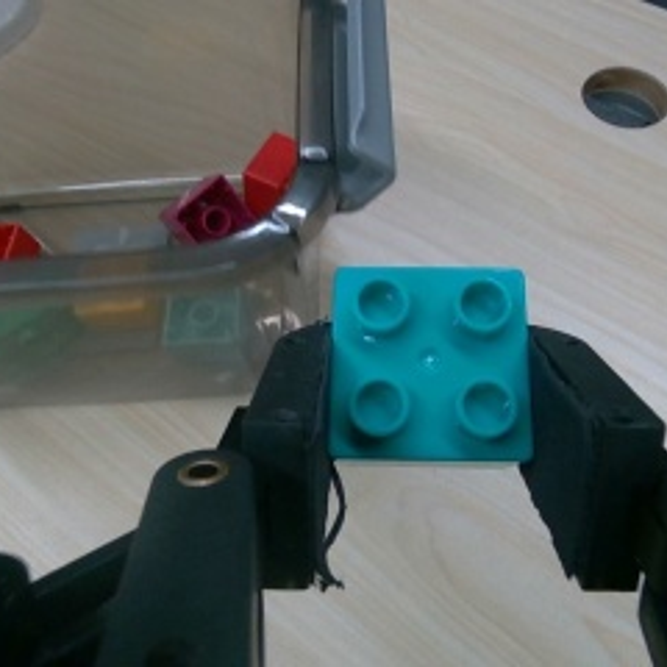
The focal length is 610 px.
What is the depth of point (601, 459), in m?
0.070
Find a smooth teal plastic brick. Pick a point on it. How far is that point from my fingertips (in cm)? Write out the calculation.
Where the fingertips would meet: at (421, 368), depth ~ 11.2 cm
Smooth teal plastic brick: at (429, 387), depth ~ 9.3 cm
Forward = object depth - fingertip depth = 9.3 - 11.2 = -1.9 cm
Right of the fingertips ~ 0.0 cm
Down from the fingertips ~ 0.2 cm
Total distance = sqrt(forward**2 + right**2 + down**2) = sqrt((-1.9)**2 + 0.0**2 + 0.2**2) = 1.9 cm
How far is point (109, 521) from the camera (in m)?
0.250
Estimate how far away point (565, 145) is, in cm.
33.3
